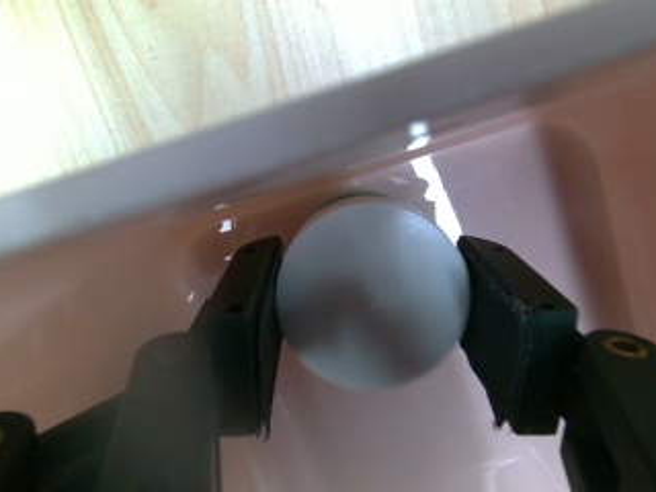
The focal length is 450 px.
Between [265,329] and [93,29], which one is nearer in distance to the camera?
[265,329]

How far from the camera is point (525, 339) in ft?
0.237

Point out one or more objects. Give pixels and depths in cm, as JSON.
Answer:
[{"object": "grey ball", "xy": [374, 294], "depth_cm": 8.6}]

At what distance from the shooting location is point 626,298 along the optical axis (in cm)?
15.0

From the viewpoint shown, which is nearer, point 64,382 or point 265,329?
point 265,329

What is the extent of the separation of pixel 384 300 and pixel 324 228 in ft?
0.059

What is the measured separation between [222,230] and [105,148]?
0.047 m

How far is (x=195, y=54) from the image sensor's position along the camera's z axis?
142 mm

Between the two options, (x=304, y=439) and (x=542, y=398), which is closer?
(x=542, y=398)

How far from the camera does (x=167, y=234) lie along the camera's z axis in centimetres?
15.2

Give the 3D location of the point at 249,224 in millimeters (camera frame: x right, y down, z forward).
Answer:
(-27, -7, 151)

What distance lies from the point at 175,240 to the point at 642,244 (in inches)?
6.14

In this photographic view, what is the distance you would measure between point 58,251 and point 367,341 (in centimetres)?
12.4

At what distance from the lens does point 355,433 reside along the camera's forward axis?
161mm

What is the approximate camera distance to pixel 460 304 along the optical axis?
0.285ft

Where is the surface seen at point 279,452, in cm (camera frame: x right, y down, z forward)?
(-1.8, 7.6, 16.4)

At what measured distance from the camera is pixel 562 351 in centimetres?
7.2

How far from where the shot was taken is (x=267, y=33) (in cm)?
14.0
